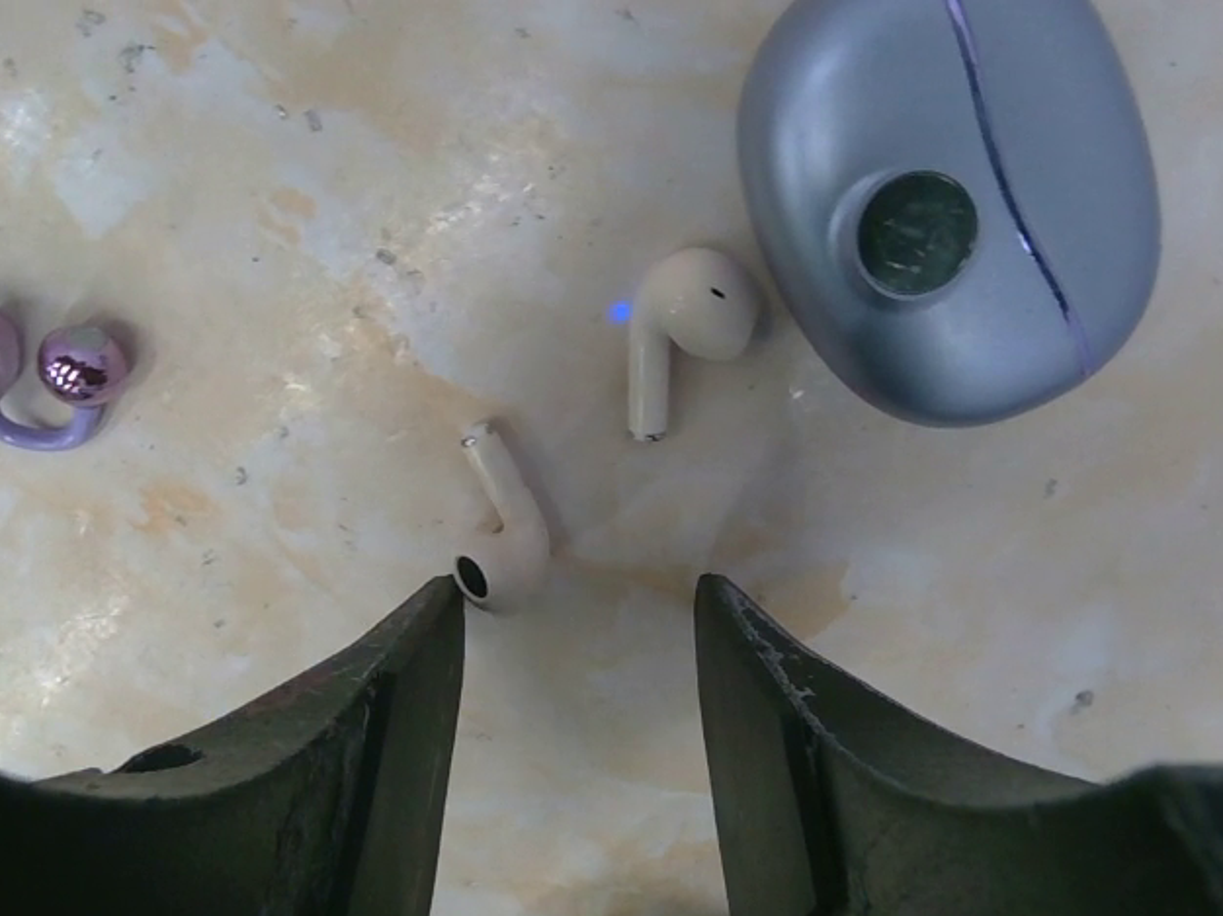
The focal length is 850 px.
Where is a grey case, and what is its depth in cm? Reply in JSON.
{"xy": [946, 196], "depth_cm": 10.1}
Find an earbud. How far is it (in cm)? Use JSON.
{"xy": [506, 514], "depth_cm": 14.8}
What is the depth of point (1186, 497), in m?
0.142
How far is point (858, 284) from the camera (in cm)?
10.6
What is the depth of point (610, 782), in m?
0.166
